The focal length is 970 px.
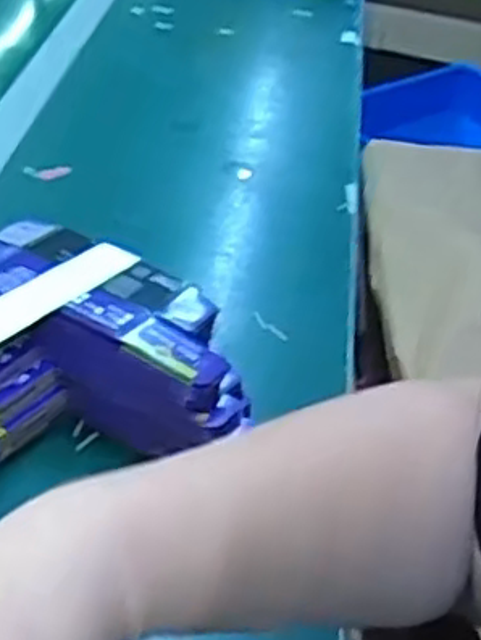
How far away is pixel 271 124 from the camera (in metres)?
0.931

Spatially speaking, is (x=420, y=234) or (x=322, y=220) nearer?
(x=420, y=234)

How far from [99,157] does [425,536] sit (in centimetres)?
53.1

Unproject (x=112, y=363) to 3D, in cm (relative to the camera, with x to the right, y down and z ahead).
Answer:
(-7.1, 2.4, 53.3)

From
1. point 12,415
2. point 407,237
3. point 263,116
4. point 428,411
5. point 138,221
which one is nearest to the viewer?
point 428,411

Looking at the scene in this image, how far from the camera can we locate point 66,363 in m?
0.546

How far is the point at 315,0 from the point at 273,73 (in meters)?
0.354

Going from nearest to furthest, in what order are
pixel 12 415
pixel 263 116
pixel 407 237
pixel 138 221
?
pixel 12 415 → pixel 407 237 → pixel 138 221 → pixel 263 116

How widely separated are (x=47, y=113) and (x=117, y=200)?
9.1 centimetres

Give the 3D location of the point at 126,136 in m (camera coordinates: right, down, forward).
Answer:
(-0.100, -0.160, 0.844)

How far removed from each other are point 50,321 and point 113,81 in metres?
0.420

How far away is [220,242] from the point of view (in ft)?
2.507

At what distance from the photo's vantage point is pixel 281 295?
2.458 ft

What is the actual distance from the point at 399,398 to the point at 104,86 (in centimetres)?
57.9

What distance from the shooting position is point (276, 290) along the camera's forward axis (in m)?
0.748

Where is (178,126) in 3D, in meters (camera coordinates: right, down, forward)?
(-0.057, -0.175, 0.879)

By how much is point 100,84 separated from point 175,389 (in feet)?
1.510

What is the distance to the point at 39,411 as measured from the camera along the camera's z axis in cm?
54.8

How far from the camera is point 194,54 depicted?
3.420ft

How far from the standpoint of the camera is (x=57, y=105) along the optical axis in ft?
2.659

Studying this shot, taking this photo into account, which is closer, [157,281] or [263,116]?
[157,281]

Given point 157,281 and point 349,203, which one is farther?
point 349,203

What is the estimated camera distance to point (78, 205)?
2.676 feet
